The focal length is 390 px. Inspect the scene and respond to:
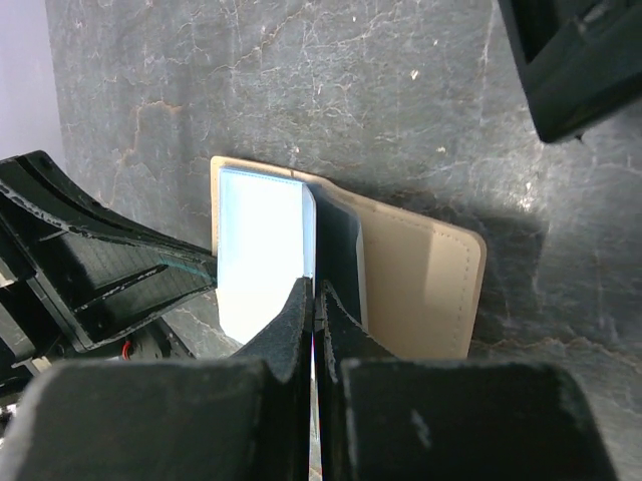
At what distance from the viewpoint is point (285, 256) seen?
7.18 inches

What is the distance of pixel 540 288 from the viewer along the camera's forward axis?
110mm

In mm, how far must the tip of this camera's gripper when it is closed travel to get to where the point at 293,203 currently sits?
43

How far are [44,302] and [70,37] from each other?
0.337 m

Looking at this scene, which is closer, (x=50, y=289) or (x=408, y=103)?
(x=408, y=103)

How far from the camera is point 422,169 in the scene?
0.428 feet

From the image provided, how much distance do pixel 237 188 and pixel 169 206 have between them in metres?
0.115

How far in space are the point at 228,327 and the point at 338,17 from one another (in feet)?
0.536

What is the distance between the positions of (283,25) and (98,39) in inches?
10.17

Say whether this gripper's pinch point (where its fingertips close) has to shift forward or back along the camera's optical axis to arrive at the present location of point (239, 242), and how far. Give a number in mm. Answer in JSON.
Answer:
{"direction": "forward", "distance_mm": 54}

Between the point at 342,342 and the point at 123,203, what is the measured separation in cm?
34.2

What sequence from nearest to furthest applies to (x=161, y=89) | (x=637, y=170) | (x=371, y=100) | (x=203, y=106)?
(x=637, y=170), (x=371, y=100), (x=203, y=106), (x=161, y=89)

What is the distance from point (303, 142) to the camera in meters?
0.171

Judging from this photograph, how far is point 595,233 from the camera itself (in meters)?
0.098

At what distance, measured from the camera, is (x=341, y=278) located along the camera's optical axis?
0.150 m

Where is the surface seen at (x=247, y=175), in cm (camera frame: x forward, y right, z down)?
(19.0, -3.5, -3.2)

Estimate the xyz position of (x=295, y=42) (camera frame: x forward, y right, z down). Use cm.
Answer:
(16.3, -1.0, -8.3)

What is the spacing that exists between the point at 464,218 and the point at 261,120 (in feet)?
0.366

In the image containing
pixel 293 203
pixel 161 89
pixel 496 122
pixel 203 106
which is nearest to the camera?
pixel 496 122

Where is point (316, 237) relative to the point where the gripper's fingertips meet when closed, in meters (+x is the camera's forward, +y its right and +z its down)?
(0.011, 0.001, -0.019)

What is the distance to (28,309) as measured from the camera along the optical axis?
190 mm

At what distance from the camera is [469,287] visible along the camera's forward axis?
0.120 m

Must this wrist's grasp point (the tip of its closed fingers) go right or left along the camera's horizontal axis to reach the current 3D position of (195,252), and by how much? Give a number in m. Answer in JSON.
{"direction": "left", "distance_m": 0.068}

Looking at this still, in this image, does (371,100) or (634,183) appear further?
(371,100)

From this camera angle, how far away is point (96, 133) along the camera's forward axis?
391 millimetres

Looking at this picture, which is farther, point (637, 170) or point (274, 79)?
point (274, 79)

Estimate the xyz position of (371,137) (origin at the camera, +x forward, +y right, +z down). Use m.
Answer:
(0.143, 0.019, -0.038)
